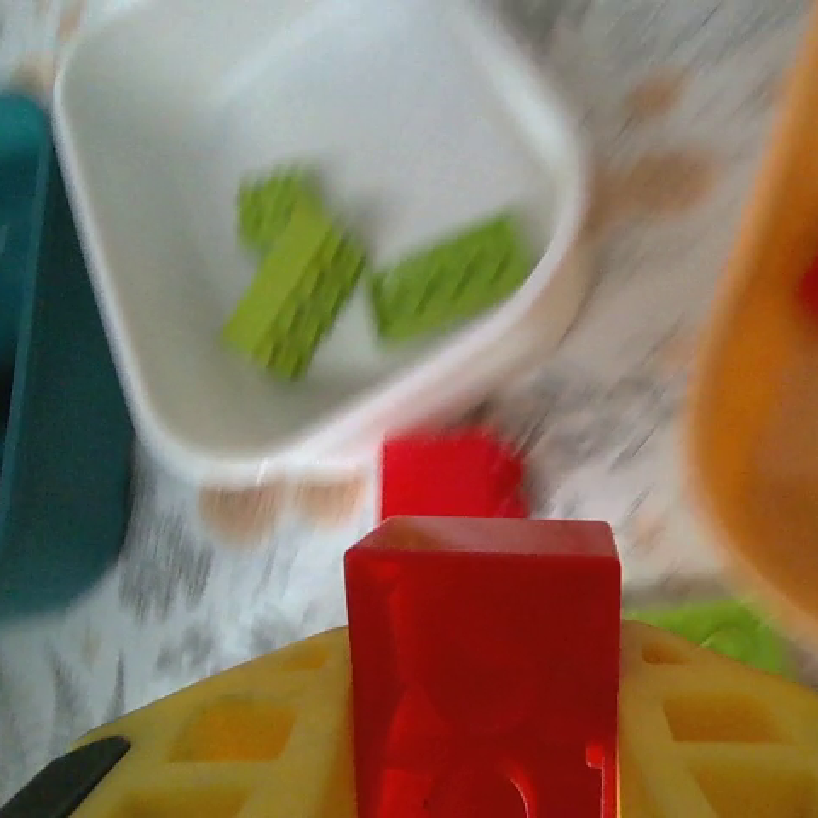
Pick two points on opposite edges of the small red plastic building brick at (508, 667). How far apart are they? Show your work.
True size ~ 2.7 cm
Endpoints: (353, 667), (617, 667)
Apparent size = 617 - 353 = 264 px
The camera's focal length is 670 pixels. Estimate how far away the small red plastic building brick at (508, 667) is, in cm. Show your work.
Depth = focal length * true size / apparent size = 670 * 2.7 / 264 = 6.9 cm
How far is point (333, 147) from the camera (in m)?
0.303
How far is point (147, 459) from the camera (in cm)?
29.5
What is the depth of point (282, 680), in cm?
7.5
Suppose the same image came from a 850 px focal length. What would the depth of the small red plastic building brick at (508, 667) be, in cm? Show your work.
Depth = focal length * true size / apparent size = 850 * 2.7 / 264 = 8.7 cm
